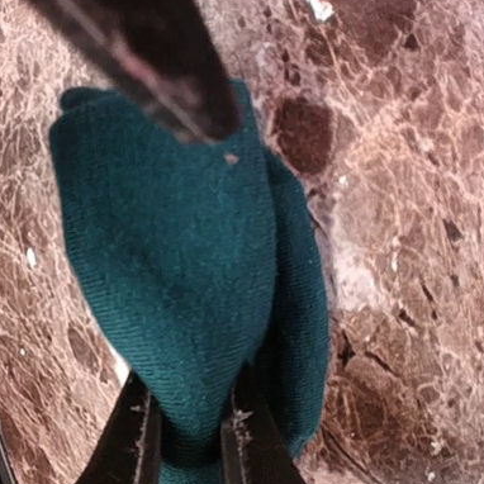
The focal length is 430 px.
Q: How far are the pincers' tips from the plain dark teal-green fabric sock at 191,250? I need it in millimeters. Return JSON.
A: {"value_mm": 30}
